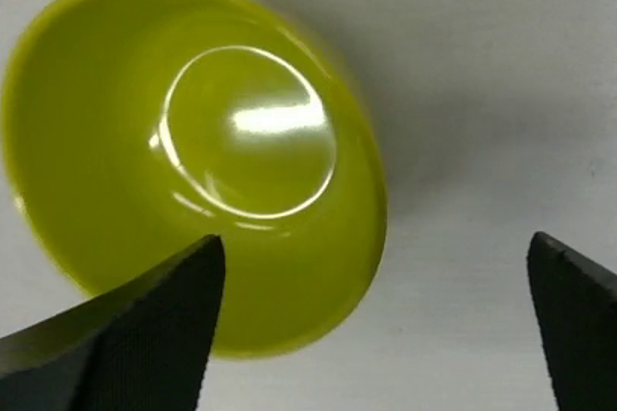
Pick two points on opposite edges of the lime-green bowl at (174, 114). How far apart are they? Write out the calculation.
Physical span: about 10.8 cm
Edges: (8, 68), (381, 247)
Span in the image = sqrt((381 - 8)^2 + (247 - 68)^2) = 414 px
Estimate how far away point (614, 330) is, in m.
0.096
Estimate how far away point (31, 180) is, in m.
0.172
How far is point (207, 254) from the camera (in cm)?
13.6
